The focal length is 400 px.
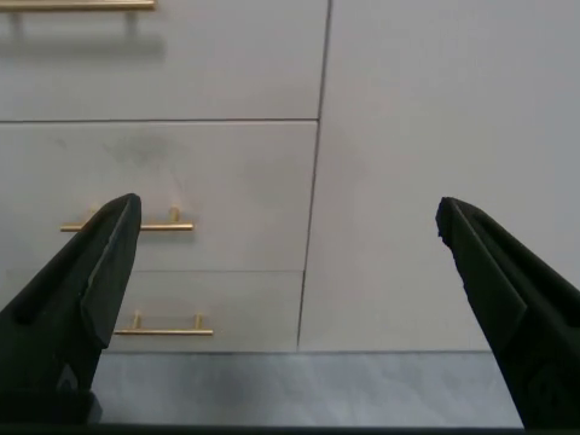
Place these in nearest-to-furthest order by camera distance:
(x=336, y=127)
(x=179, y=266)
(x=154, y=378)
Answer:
(x=336, y=127)
(x=179, y=266)
(x=154, y=378)

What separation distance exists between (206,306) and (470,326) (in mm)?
442

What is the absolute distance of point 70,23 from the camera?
290 millimetres

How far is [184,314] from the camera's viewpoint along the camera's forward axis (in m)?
0.594

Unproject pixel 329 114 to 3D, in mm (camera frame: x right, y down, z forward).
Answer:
(35, -95, 364)

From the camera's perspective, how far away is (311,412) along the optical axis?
69.0cm

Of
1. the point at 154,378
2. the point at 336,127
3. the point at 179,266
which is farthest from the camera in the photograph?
the point at 154,378

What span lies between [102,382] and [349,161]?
625mm

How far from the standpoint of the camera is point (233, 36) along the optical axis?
30.7cm

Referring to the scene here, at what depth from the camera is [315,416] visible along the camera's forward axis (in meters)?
0.687

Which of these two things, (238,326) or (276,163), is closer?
(276,163)

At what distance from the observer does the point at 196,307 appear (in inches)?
22.95

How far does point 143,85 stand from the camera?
12.99 inches

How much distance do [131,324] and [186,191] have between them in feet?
1.012

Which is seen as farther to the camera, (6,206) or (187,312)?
(187,312)

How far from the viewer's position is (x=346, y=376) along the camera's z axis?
2.414 feet

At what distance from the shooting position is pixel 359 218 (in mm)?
465

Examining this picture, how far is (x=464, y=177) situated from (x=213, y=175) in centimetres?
26.4

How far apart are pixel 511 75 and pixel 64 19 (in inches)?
14.45

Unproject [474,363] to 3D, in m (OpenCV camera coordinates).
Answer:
(0.346, 0.275, 0.768)

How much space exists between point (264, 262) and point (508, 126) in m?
0.309

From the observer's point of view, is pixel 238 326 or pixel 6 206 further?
pixel 238 326

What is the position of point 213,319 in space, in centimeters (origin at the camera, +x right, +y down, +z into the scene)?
(-12.1, 16.0, 61.1)
